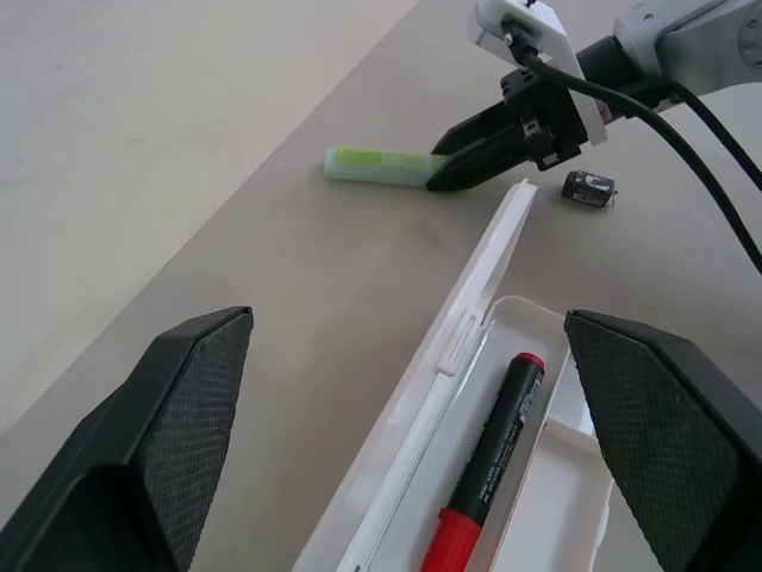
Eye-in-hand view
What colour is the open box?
The open box is white.
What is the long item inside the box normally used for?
Writing or marking.
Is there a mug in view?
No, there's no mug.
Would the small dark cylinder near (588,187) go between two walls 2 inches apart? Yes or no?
Yes
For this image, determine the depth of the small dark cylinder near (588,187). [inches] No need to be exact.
About 12 inches
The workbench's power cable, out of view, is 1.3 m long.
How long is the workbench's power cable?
The power cable is 1.3 m long.
